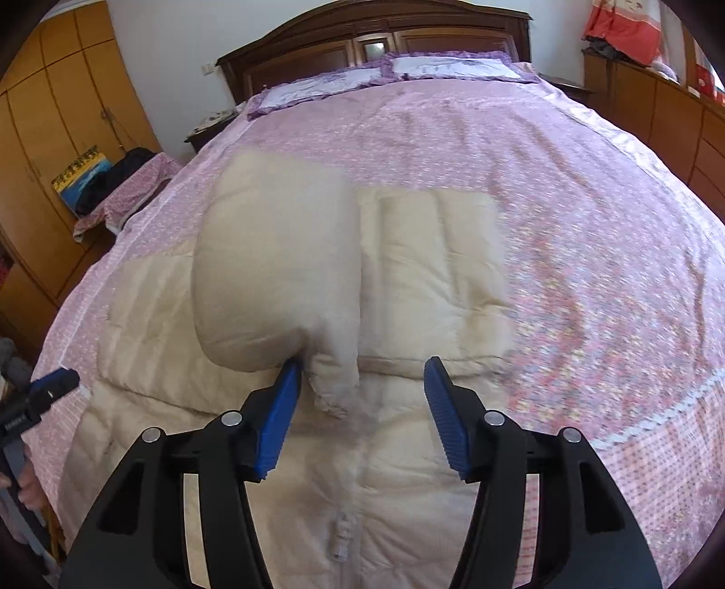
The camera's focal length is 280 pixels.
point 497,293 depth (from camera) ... 16.4 cm
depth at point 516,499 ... 4.3 cm
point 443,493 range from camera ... 11.1 cm
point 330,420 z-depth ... 15.1 cm
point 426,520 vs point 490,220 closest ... Point 426,520
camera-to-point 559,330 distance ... 16.9 cm
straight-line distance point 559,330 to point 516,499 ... 17.0 cm
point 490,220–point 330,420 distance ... 18.1 cm
